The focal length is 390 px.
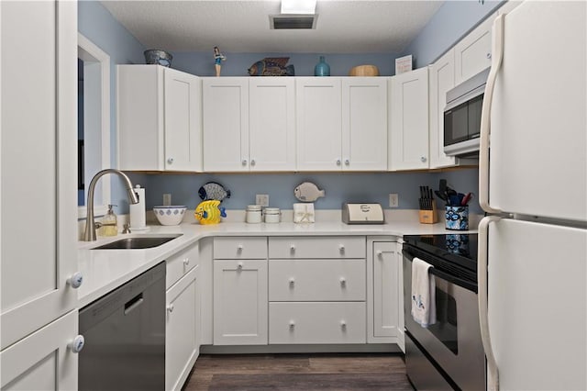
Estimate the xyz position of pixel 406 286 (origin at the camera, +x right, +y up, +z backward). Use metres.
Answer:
(0.68, -0.55, -2.33)

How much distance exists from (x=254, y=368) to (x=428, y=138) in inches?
79.4

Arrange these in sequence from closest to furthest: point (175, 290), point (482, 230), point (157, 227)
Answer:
point (482, 230)
point (175, 290)
point (157, 227)

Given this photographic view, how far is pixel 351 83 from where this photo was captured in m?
3.11

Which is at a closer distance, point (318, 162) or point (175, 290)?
point (175, 290)

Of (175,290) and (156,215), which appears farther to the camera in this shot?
(156,215)

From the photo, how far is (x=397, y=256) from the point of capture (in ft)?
8.78

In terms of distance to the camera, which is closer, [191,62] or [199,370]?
[199,370]

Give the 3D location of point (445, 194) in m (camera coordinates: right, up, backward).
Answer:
(1.13, 0.01, -2.89)

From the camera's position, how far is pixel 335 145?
311 cm

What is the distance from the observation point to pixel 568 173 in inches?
29.1

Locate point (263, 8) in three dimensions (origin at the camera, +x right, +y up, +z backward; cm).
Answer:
(-20, 127, -264)

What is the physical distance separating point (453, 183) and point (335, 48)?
59.0 inches

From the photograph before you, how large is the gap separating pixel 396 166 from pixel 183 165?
65.0 inches

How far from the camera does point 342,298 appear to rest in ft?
8.97

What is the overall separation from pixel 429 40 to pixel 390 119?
2.06 feet

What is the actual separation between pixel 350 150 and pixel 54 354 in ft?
8.39

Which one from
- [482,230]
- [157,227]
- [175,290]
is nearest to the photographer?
[482,230]

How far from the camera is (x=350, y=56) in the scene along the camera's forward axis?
3.48 metres

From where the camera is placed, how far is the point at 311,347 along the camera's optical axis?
277 cm

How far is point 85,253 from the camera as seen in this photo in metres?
1.78

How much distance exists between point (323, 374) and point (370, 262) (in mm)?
797

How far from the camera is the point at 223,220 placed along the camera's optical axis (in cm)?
338
